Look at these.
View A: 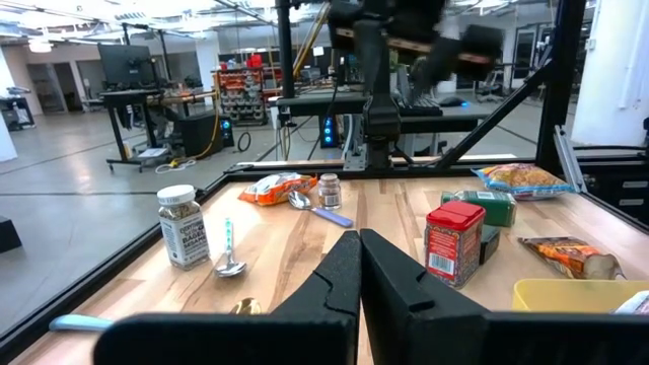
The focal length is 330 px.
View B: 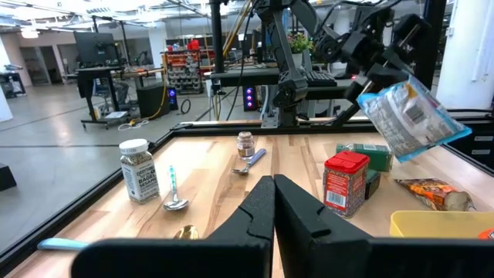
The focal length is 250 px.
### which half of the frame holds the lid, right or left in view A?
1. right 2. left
2

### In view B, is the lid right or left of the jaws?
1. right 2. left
1

